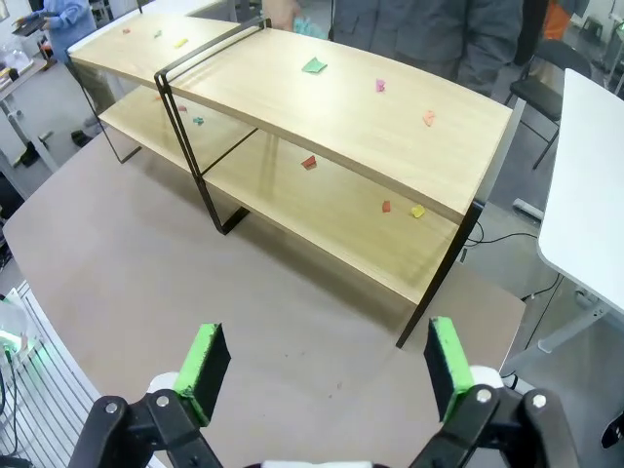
How far away does the shelves at <360, 108> sit from the point where this was shot? Round it. Write numbers in words. Answer: Thirty-five centimetres
Point <604, 160>: less than 44 centimetres from camera? Answer yes or no. Answer: No
What's the z-distance of point <470, 248> from the camera? Round it. Write numbers in words. Answer: One hundred sixty-nine centimetres
How far apart are the shelves at <360, 108> and point <529, 257> in real space, point to point? Round it. Write numbers in words. Answer: One hundred seventy-three centimetres
Next: depth of point <529, 257> minus depth of point <367, 426>. Round it. Write numbers in words. Answer: One hundred sixteen centimetres
